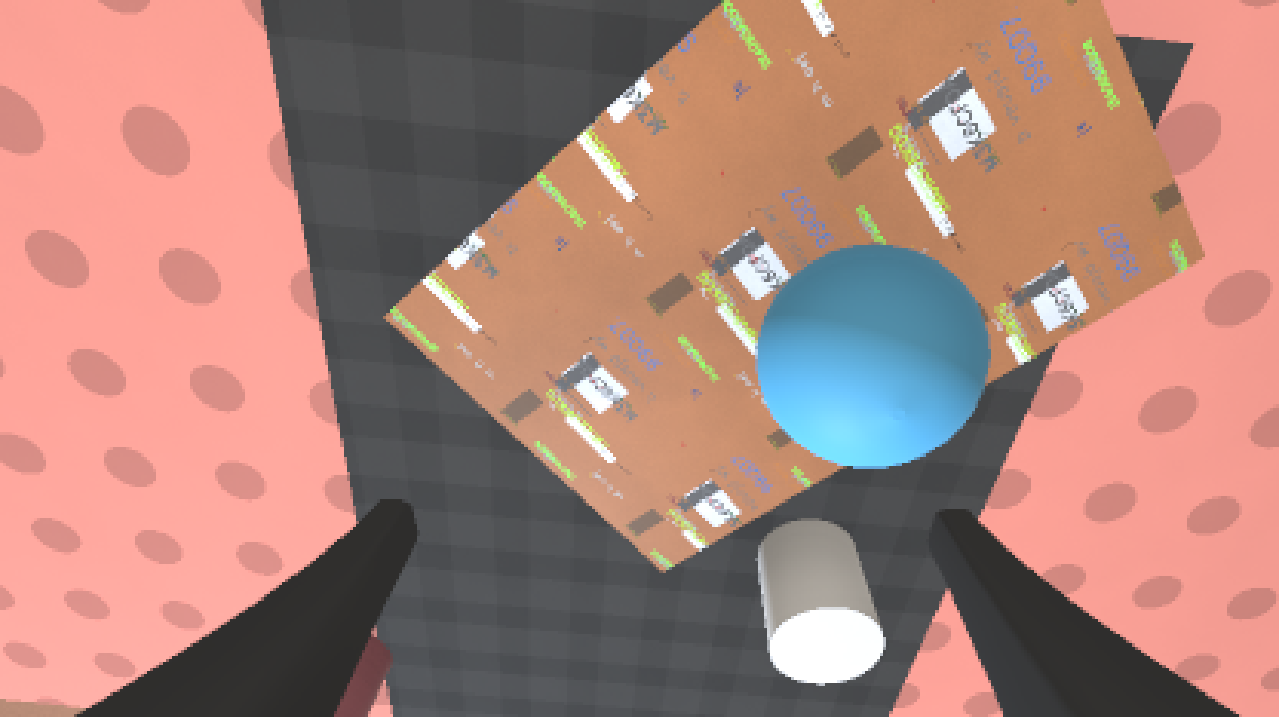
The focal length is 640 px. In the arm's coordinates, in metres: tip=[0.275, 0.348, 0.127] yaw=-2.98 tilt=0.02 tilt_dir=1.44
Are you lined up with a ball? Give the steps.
Ball: pixel (872, 356)
Going straight down, the gripper lands at: (678, 277)
Offset right in the image ~ 0.042 m
Offset up in the image ~ 0.002 m
Image right, in the arm's axes = (cos(yaw), sin(yaw)) = (cos(-2.98), sin(-2.98)) = (-0.987, -0.161)
Image up, in the arm's axes = (-sin(yaw), cos(yaw)) = (0.161, -0.987)
Move = offset right * image right + offset up * image up = 0.042 * (-0.987, -0.161) + 0.002 * (0.161, -0.987) = (-0.041, -0.009) m
Goal = tip + move = (0.275, 0.348) + (-0.041, -0.009) = (0.234, 0.339) m
Distance to move = sqrt((-0.041)**2 + (-0.009)**2) = 0.042 m
Lined up (within 0.02 m)? 0.042 >= 0.02, so no
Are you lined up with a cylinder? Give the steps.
Cylinder: pixel (817, 605)
Going straight down, the gripper lands at: (678, 277)
Offset right in the image ~ 0.050 m
Offset up in the image ~ -0.108 m
Image right, in the arm's axes = (cos(yaw), sin(yaw)) = (cos(-2.98), sin(-2.98)) = (-0.987, -0.161)
Image up, in the arm's axes = (-sin(yaw), cos(yaw)) = (0.161, -0.987)
Move = offset right * image right + offset up * image up = 0.050 * (-0.987, -0.161) + (-0.108) * (0.161, -0.987) = (-0.067, 0.099) m
Goal = tip + move = (0.275, 0.348) + (-0.067, 0.099) = (0.208, 0.447) m
Distance to move = sqrt((-0.067)**2 + 0.099**2) = 0.120 m
Lined up (within 0.02 m)? 0.120 >= 0.02, so no
